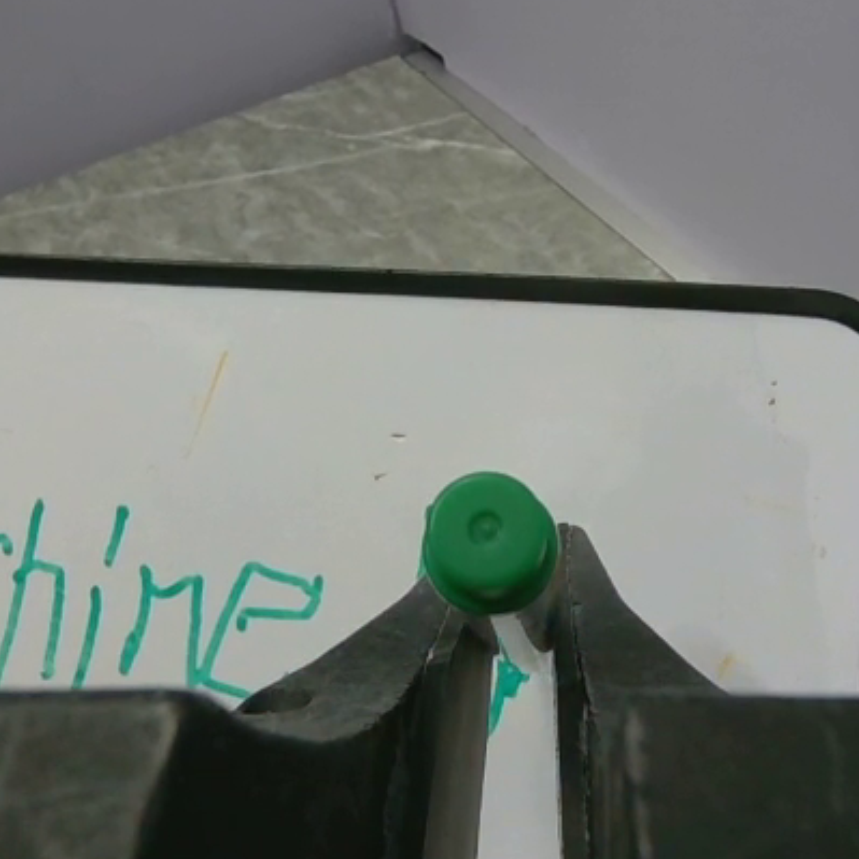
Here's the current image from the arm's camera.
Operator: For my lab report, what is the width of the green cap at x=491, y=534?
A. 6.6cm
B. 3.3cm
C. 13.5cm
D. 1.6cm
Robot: D
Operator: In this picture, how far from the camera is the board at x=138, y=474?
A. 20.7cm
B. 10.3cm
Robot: A
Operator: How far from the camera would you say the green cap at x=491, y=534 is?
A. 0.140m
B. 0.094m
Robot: B
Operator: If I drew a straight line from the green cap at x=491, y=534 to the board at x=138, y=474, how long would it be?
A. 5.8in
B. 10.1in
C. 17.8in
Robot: A
